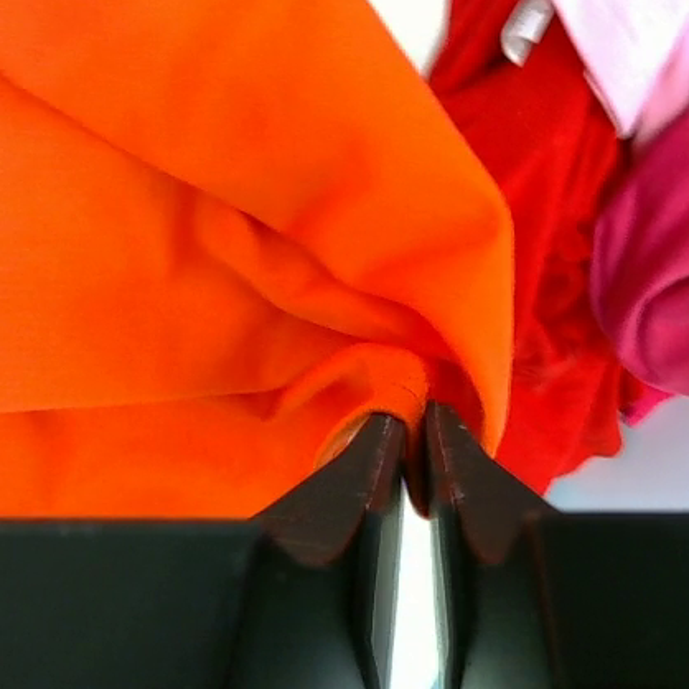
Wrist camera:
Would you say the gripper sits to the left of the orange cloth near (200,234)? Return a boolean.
false
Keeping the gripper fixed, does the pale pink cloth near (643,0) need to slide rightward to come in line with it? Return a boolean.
false
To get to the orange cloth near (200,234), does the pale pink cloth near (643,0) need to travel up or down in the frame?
down
